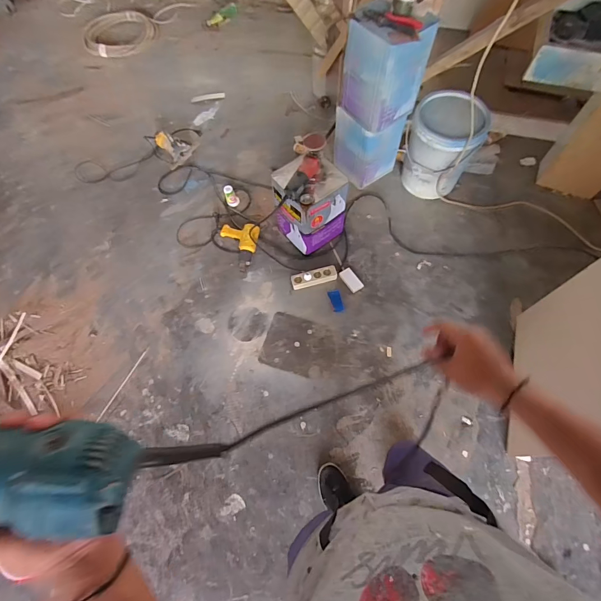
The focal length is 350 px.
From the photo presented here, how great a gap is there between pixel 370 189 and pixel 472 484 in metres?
1.387

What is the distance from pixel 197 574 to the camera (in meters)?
1.157

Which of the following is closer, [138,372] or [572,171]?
[138,372]

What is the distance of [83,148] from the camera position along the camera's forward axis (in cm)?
206.5

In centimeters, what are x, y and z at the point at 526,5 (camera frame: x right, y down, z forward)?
(81.0, -105.7, 126.4)

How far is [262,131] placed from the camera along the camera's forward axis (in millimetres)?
2057

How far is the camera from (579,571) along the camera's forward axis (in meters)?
1.149

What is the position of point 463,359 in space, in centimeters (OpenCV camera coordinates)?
(20.7, 7.4, 44.8)

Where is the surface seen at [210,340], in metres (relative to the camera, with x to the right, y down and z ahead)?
(-0.381, 0.170, 1.495)

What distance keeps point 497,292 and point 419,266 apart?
1.111 feet

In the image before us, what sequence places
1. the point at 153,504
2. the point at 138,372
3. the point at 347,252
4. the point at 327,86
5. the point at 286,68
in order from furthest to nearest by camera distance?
the point at 286,68
the point at 327,86
the point at 347,252
the point at 138,372
the point at 153,504

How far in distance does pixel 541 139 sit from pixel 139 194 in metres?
2.031

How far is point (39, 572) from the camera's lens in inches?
10.45

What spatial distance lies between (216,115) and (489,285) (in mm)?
1772

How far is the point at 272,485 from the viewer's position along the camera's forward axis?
125.9cm

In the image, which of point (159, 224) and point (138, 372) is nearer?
point (138, 372)

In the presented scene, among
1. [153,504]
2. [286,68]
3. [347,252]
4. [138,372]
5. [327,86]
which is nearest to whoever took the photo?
[153,504]

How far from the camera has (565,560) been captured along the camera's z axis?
1167 mm

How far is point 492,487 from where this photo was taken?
1238 millimetres

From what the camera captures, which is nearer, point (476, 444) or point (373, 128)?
point (476, 444)

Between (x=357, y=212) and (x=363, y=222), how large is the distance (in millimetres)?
73

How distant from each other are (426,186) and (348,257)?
514mm

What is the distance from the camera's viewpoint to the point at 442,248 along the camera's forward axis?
1620mm
